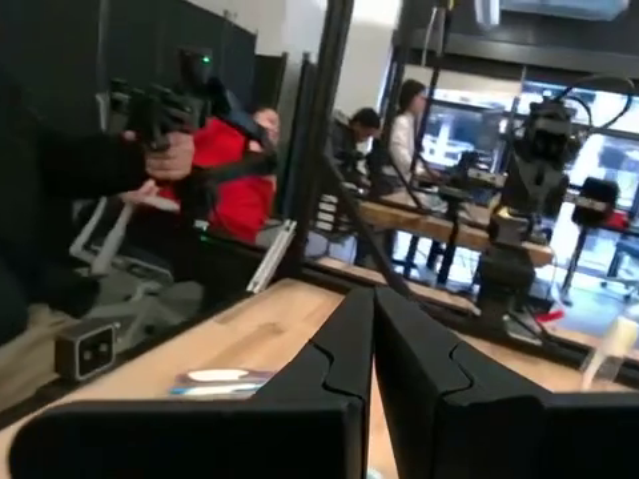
How far apart are point <465, 232> and point <338, 294> in real space, point to point?
A. 0.49 m B. 0.99 m
B

Kindly provide the distance between point <454, 84> and point <32, 61>.
A. 1.93 m B. 3.58 m
B

Which of the two, point <338, 294> or point <137, 51>, is further from the camera?
A. point <137, 51> B. point <338, 294>
A

Tell me how far into the scene point <32, 61> sits, measured from the camera.
A. 1.09 m B. 2.14 m
B

Q: distance between point <137, 51> and point <386, 197>?
A. 0.98 m B. 1.80 m
B

